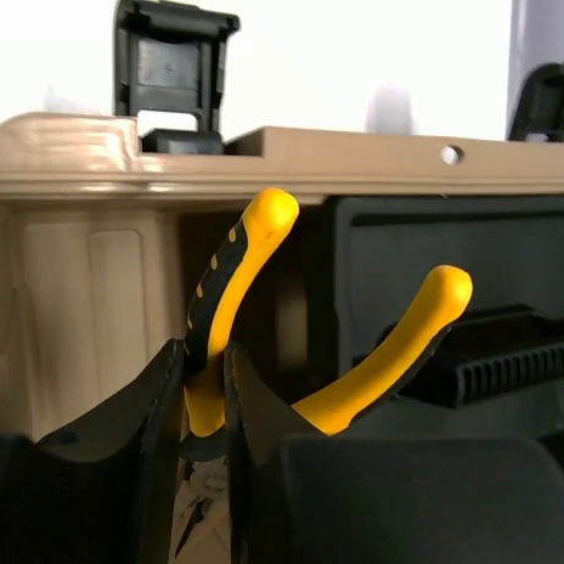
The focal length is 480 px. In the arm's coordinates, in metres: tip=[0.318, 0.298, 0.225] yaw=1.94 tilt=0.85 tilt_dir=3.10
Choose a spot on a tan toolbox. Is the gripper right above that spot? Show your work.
Tan toolbox: at (58, 230)
Where the gripper would land: (205, 351)
Offset right in the image ≈ -0.024 m
Offset up in the image ≈ 0.039 m
Image right, in the arm's axes = (cos(yaw), sin(yaw)) = (cos(1.94), sin(1.94)) = (-0.361, 0.933)
Image up, in the arm's axes = (-sin(yaw), cos(yaw)) = (-0.933, -0.361)
Move = offset right * image right + offset up * image up = -0.024 * (-0.361, 0.933) + 0.039 * (-0.933, -0.361) = (-0.028, -0.036) m
Target = tip + move = (0.318, 0.298) + (-0.028, -0.036) = (0.290, 0.262) m
Length of the move = sqrt((-0.028)^2 + (-0.036)^2) = 0.046 m
Lined up (within 0.02 m)? 0.046 >= 0.02, so no
